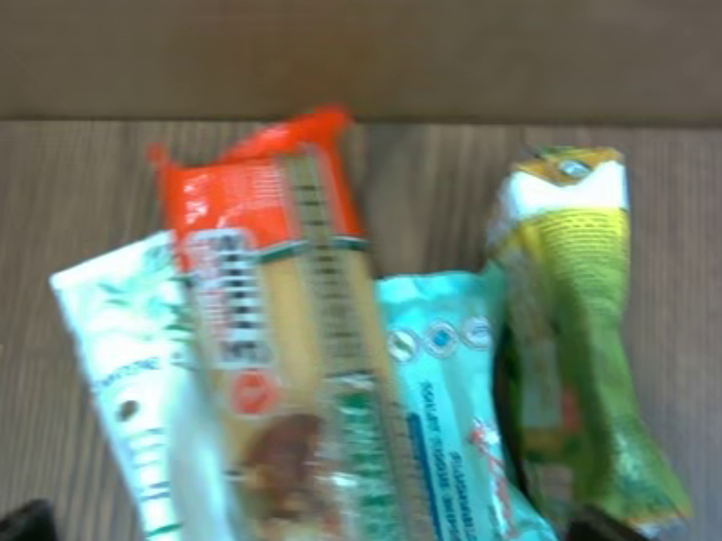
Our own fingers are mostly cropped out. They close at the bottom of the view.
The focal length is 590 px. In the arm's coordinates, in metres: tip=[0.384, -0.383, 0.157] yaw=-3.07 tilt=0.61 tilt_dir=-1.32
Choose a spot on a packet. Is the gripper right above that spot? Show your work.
Packet: pixel (592, 458)
Where the gripper would land: (357, 466)
Error right in the image ≈ 0.080 m
Error up in the image ≈ 0.006 m
Image right, in the arm's axes = (cos(yaw), sin(yaw)) = (cos(-3.07), sin(-3.07)) = (-0.997, -0.072)
Image up, in the arm's axes = (-sin(yaw), cos(yaw)) = (0.072, -0.997)
Move = error right × image right + error up × image up = 0.080 × (-0.997, -0.072) + 0.006 × (0.072, -0.997) = (-0.079, -0.012) m
Goal = tip + move = (0.384, -0.383) + (-0.079, -0.012) = (0.305, -0.395) m
Length of the move = √((-0.079)² + (-0.012)²) = 0.080 m
Lined up (within 0.02 m)? 0.080 ≥ 0.02, so no
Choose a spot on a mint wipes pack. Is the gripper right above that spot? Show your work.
Mint wipes pack: pixel (497, 540)
Where the gripper would land: (357, 466)
Error right in the image ≈ 0.055 m
Error up in the image ≈ -0.028 m
Image right, in the arm's axes = (cos(yaw), sin(yaw)) = (cos(-3.07), sin(-3.07)) = (-0.997, -0.072)
Image up, in the arm's axes = (-sin(yaw), cos(yaw)) = (0.072, -0.997)
Move = error right × image right + error up × image up = 0.055 × (-0.997, -0.072) + (-0.028) × (0.072, -0.997) = (-0.057, 0.024) m
Goal = tip + move = (0.384, -0.383) + (-0.057, 0.024) = (0.327, -0.359) m
Length of the move = √((-0.057)² + 0.024²) = 0.062 m
Lined up (within 0.02 m)? 0.062 ≥ 0.02, so no
